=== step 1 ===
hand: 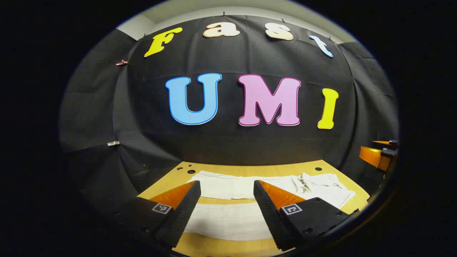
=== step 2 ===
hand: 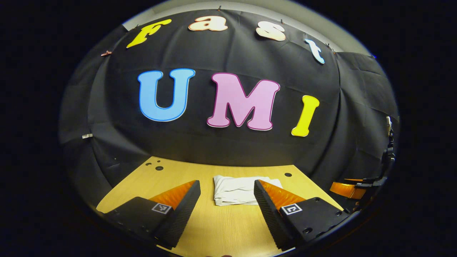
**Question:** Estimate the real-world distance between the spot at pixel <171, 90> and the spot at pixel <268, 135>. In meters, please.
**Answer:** About 0.588 m, straight-line.

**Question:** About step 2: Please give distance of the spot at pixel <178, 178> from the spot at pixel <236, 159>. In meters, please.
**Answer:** That's roughly 0.374 m.

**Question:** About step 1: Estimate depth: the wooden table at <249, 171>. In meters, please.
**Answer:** 0.668 m or so.

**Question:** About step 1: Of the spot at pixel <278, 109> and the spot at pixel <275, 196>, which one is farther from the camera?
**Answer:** The spot at pixel <278, 109> is further.

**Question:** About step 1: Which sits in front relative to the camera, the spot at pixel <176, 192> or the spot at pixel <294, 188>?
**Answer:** The spot at pixel <176, 192> is in front.

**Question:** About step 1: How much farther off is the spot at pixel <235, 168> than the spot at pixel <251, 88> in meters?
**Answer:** Close to 0.176 m.

